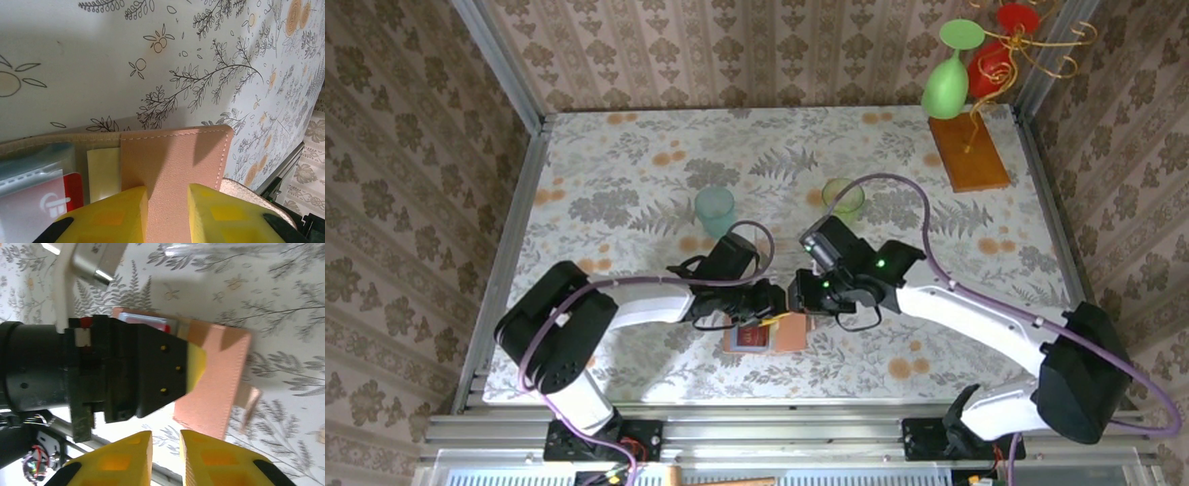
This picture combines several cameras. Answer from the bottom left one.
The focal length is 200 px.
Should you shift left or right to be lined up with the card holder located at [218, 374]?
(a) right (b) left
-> (a)
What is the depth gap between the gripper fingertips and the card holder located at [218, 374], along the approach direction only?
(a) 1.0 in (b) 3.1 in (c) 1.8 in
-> (b)
